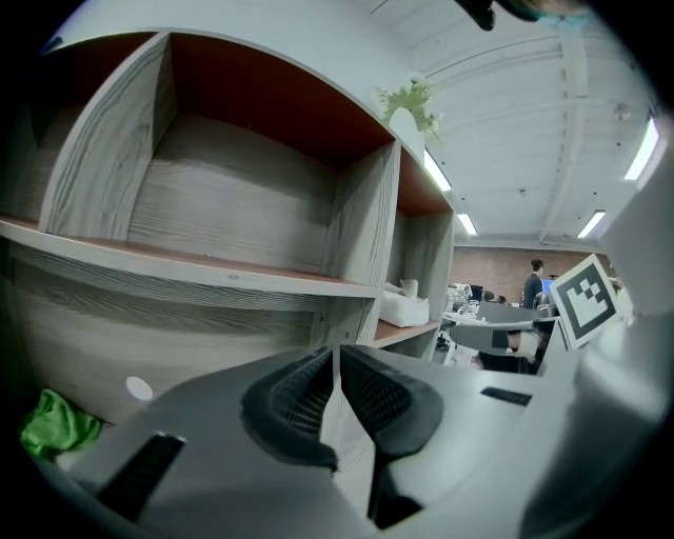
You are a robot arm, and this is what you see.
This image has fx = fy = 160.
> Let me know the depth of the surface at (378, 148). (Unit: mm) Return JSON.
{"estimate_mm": 197}
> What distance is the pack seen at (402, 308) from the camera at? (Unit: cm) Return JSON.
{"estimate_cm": 24.7}
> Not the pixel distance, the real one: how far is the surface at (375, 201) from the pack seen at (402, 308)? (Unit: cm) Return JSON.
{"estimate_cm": 17.2}
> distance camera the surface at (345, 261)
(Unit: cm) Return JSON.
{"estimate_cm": 22.3}
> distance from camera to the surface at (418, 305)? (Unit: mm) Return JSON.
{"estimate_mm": 266}
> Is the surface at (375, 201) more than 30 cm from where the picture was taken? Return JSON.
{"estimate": false}
